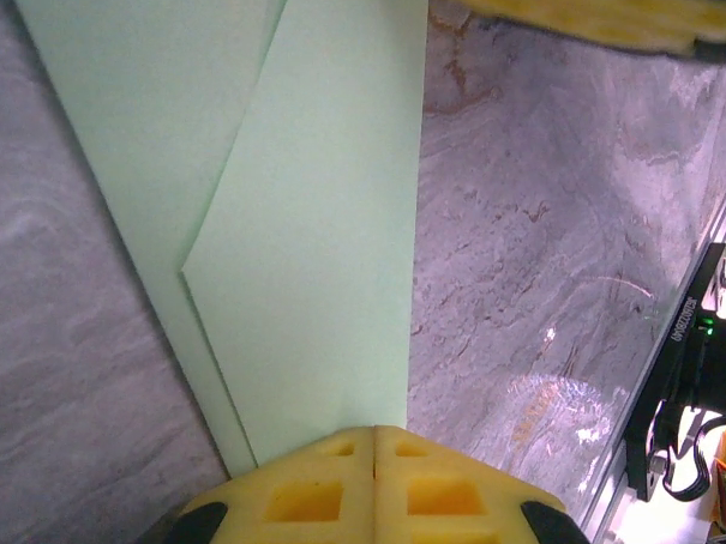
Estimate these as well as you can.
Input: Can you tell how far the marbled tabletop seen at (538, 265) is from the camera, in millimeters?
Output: 143 mm.
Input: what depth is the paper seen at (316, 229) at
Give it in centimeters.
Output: 7.8 cm.
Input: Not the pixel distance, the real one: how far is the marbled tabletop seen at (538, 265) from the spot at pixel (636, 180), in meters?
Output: 0.094 m.
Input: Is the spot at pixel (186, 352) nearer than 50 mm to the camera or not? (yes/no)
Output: No.
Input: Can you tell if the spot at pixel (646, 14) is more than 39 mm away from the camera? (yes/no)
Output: Yes.
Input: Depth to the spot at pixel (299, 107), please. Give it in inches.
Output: 2.8 in.
